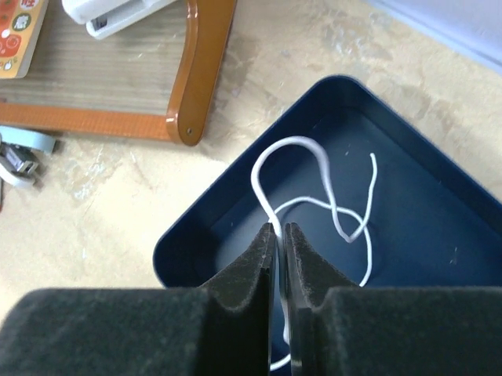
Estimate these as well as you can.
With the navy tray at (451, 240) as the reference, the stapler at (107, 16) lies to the left in the picture.
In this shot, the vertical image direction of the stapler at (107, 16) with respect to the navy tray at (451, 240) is up.
